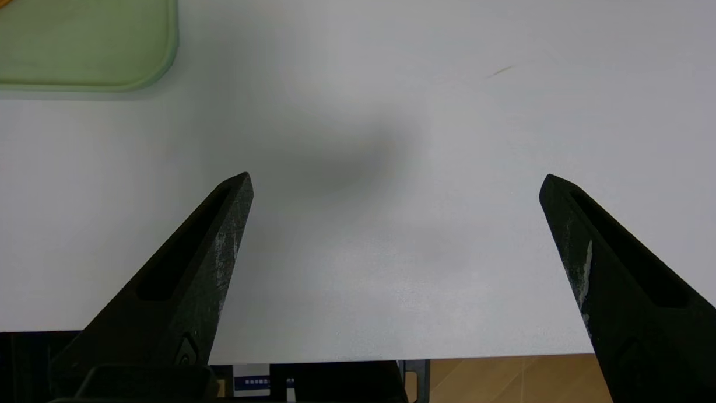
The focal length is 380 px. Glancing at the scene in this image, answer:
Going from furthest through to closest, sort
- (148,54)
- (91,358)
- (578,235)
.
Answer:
1. (148,54)
2. (578,235)
3. (91,358)

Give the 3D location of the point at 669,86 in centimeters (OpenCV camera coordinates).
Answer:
(20.6, -7.6, 24.5)

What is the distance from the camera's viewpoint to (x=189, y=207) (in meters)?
0.234

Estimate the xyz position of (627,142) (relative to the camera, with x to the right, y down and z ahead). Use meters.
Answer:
(0.178, -0.039, 0.246)

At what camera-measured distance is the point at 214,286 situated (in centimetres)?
8.9

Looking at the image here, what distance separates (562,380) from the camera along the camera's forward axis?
1114mm

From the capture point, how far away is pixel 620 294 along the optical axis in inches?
3.06

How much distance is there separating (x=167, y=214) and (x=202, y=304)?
0.174 m

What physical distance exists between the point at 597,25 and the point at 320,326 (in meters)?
0.263

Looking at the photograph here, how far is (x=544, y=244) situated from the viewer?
0.248 m

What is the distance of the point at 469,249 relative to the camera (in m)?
0.246

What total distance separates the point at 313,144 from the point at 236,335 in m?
0.131

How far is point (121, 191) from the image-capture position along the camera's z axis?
0.231 metres

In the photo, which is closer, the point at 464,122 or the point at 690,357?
the point at 690,357

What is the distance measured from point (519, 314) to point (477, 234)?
0.062 m

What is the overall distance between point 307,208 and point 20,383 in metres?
0.316

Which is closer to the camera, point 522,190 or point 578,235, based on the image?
point 578,235

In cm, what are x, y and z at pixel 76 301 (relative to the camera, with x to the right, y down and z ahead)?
(-17.5, 6.2, 23.4)

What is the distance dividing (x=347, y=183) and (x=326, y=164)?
0.058 feet

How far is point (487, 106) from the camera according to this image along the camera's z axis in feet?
0.785

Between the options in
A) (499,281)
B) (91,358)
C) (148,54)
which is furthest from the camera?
(499,281)

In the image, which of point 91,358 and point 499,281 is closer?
point 91,358

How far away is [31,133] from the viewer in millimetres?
225
